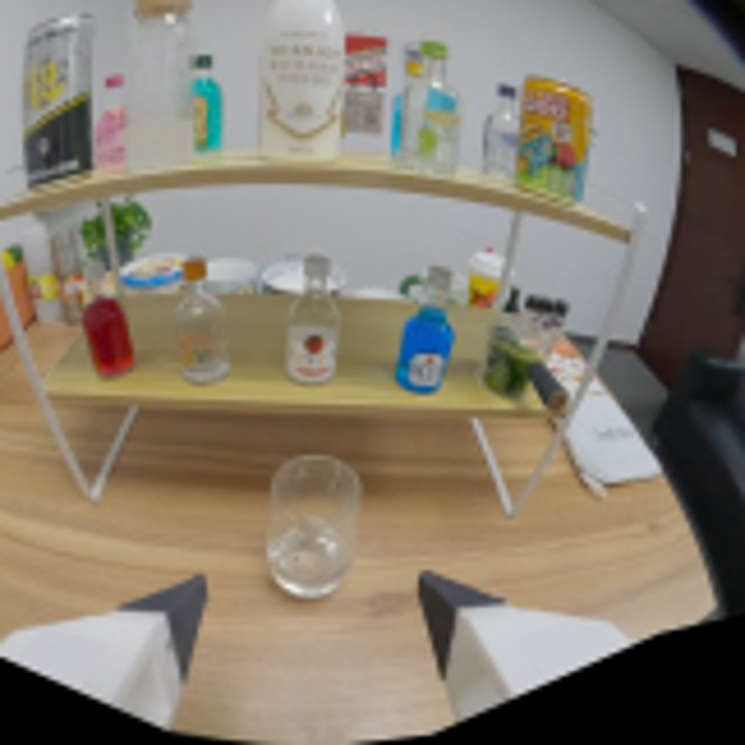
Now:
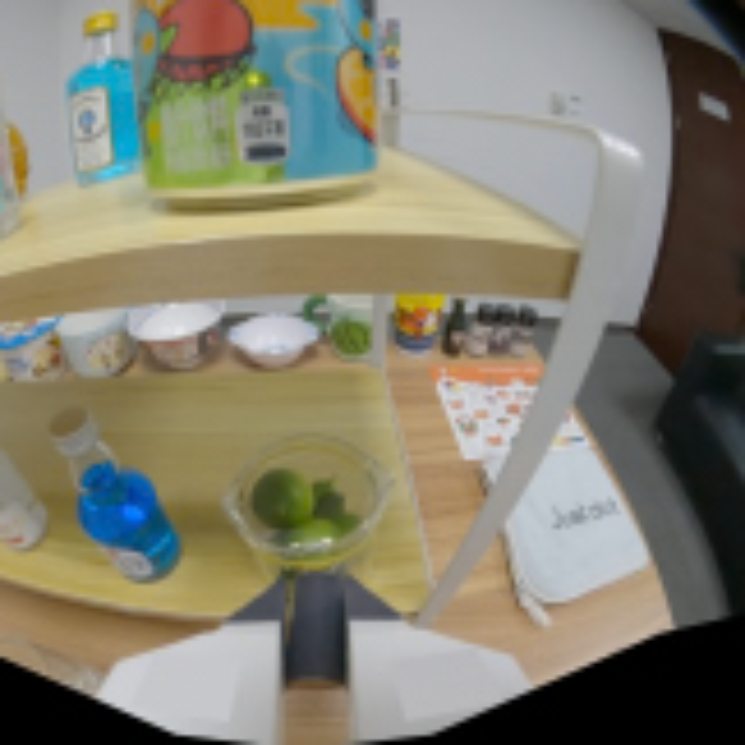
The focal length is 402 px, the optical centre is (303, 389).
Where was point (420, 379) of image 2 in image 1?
hidden
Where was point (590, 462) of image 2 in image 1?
[613, 407]
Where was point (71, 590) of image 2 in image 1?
[375, 401]
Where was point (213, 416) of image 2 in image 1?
hidden
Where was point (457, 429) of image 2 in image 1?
hidden
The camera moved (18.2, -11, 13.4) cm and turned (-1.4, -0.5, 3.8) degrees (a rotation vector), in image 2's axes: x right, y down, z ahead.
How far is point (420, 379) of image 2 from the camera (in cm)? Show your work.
Same point in image 1: hidden, so can't triangulate
Depth ≈ 55.9 cm
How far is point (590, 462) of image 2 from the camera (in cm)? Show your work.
Same point in image 1: (613, 407)
Lens distortion: too large to triangulate
Depth ≈ 39.8 cm
